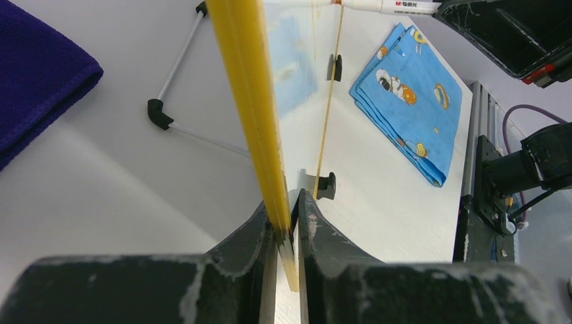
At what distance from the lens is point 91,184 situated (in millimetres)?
200

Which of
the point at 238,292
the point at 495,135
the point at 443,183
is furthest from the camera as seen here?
the point at 495,135

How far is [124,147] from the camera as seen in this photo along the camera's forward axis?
22.0 cm

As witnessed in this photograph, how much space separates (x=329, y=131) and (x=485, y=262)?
29.2 cm

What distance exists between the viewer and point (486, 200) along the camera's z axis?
471 mm

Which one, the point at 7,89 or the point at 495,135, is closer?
the point at 7,89

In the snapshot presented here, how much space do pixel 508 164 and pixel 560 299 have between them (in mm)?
249

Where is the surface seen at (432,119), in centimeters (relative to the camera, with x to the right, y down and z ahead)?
(22.8, -6.6, 47.6)

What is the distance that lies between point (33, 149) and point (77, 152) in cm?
2.2

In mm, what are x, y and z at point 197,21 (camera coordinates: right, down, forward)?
(-85, -136, 300)

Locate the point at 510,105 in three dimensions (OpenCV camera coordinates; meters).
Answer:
(0.536, -0.136, 0.724)

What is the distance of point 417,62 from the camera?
20.81 inches

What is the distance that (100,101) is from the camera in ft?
0.730

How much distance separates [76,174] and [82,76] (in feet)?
0.218

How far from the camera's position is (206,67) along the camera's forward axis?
0.940 ft

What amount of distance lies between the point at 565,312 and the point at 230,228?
1.945ft

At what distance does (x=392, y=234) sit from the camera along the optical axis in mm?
340

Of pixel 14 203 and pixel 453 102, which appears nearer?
pixel 14 203

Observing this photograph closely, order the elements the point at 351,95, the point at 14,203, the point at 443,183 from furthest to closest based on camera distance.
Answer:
the point at 443,183, the point at 351,95, the point at 14,203

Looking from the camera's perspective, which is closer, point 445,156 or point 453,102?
point 445,156

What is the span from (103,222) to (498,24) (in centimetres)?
29.3

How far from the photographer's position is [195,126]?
0.257m

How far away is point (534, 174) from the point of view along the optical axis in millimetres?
456
